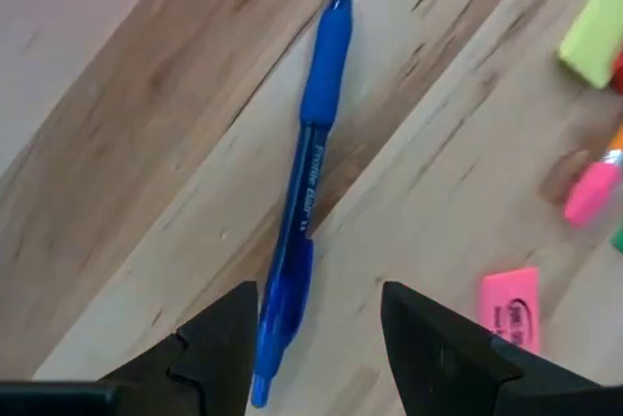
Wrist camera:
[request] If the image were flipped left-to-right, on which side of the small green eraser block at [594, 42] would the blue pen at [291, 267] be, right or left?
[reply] Right.
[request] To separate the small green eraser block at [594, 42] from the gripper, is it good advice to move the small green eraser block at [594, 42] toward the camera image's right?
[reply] Yes.
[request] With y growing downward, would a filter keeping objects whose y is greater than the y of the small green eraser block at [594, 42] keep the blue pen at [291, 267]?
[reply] Yes.
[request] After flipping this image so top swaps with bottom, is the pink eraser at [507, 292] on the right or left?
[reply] Right.
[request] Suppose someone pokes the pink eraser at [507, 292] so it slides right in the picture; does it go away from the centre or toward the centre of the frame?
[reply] Away from the centre.
